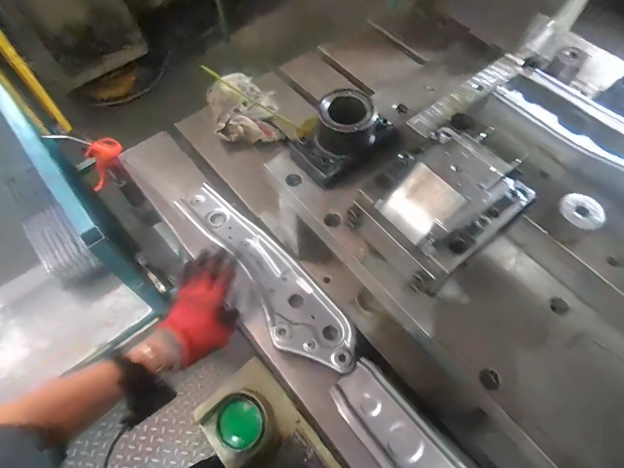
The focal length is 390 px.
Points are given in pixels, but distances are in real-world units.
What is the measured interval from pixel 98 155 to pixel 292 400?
2.029 feet

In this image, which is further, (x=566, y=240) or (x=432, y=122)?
(x=432, y=122)

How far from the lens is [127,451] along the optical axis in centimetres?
72.5

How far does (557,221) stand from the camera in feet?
1.403

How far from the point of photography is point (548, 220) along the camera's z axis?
1.420ft

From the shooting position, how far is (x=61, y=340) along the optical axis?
1069mm

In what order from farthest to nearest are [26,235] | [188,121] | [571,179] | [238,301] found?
1. [26,235]
2. [188,121]
3. [238,301]
4. [571,179]

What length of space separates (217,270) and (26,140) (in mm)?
630

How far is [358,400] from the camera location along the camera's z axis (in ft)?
1.683

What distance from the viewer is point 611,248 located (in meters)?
0.405

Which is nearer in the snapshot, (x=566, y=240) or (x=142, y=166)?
(x=566, y=240)

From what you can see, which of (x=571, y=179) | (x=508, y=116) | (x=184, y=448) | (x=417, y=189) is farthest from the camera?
(x=184, y=448)

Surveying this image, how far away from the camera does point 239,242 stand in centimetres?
70.7

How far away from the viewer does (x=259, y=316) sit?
2.101ft

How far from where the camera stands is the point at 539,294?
0.435 metres

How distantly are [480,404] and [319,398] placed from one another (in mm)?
245

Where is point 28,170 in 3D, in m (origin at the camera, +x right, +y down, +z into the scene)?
(-0.858, -0.194, 1.180)

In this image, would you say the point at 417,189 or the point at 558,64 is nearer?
the point at 417,189

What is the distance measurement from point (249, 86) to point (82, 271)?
708 mm

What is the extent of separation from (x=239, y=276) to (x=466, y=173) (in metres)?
0.393

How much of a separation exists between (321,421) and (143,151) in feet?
2.037

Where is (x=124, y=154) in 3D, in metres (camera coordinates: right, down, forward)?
(-0.387, -0.165, 0.807)

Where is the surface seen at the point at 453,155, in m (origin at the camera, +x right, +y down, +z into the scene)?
(0.145, -0.081, 0.401)
